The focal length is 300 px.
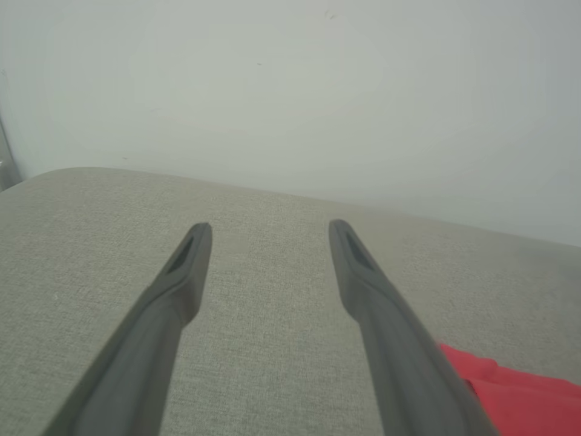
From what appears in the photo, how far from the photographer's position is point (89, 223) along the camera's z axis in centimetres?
32.2

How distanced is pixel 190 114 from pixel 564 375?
64.5cm

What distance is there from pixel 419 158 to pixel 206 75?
0.447 meters

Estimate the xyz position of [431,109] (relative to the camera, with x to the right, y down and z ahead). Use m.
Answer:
(0.263, -0.203, 0.546)

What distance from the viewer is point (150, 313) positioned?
0.222ft

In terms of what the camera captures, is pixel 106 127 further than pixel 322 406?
Yes

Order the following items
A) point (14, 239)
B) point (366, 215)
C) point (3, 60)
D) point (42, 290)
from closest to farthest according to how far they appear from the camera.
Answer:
point (42, 290) < point (14, 239) < point (366, 215) < point (3, 60)

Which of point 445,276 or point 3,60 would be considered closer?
point 445,276

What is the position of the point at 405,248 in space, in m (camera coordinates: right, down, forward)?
(0.140, 0.037, 0.367)

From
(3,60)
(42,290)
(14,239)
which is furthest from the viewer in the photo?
(3,60)

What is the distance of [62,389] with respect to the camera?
0.596ft

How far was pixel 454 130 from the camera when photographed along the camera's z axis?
0.564 meters

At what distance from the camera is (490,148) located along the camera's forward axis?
57.8cm

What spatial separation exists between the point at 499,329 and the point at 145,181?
465mm

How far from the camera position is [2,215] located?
319 millimetres

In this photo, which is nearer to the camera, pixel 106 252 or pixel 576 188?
pixel 106 252

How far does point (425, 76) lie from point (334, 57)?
6.51 inches

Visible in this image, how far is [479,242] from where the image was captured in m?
0.416

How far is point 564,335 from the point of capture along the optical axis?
0.927 feet

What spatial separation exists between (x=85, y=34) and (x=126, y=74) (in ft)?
0.315

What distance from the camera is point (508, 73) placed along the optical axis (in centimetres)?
50.6

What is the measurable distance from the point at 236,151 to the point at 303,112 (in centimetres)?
15.9

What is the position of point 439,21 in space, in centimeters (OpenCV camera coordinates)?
(24.6, -32.4, 47.1)
